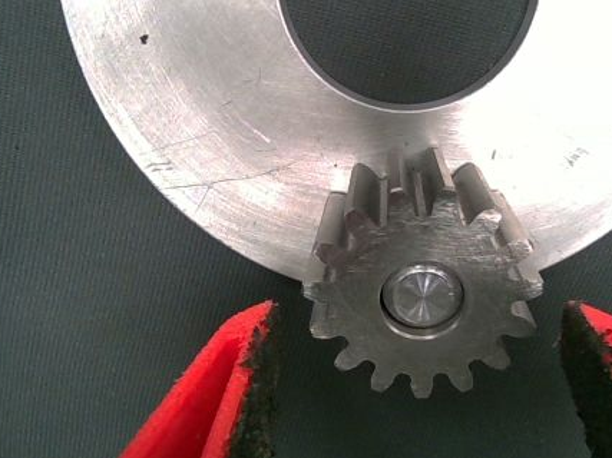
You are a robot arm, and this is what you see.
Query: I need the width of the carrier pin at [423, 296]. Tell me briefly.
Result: Close to 1.4 cm.
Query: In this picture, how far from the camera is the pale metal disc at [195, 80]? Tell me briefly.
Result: Maybe 11.4 cm.
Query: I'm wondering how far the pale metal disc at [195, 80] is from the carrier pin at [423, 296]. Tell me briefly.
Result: 6.4 cm or so.
